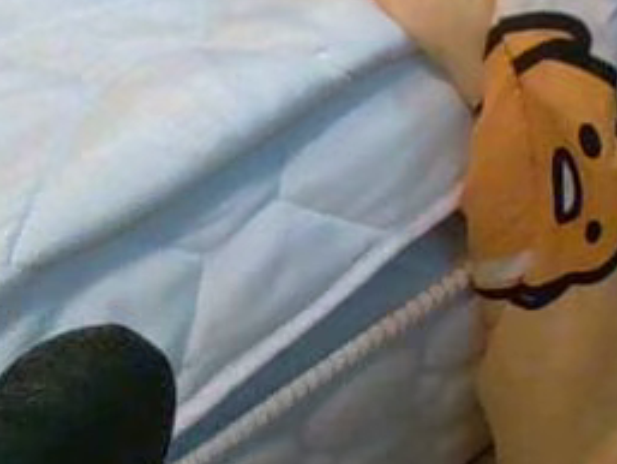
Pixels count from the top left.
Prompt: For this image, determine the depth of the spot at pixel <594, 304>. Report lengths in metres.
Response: I'd say 0.399 m.

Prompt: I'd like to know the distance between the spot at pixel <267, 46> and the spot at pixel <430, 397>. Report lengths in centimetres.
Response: The distance is about 20.4 cm.

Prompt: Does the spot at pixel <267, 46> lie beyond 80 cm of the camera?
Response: no

